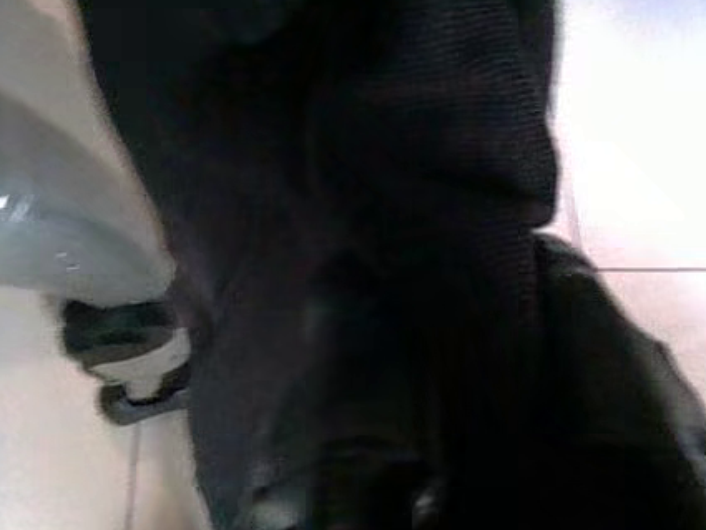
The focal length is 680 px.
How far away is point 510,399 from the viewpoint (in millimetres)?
64

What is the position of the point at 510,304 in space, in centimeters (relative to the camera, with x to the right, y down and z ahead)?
(1.6, 0.4, 6.5)

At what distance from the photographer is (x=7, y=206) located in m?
0.314

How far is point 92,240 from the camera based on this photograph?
1.220 ft

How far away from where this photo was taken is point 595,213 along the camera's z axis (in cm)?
90.6

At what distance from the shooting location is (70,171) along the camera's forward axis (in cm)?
34.8

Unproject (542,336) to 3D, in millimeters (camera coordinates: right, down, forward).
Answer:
(19, 7, 66)

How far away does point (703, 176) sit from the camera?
92.8cm

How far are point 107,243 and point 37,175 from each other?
6.6 cm

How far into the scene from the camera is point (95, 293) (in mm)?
429

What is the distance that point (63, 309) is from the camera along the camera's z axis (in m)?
0.462

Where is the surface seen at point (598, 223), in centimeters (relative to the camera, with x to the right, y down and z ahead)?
(34.2, -5.7, 90.1)

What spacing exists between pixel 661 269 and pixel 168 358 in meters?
0.655

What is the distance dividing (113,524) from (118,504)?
21 mm

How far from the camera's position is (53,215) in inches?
13.32

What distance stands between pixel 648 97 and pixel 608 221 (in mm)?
231

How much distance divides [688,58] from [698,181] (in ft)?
0.733

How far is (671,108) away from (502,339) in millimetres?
1052

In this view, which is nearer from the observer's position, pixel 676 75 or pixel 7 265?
pixel 7 265
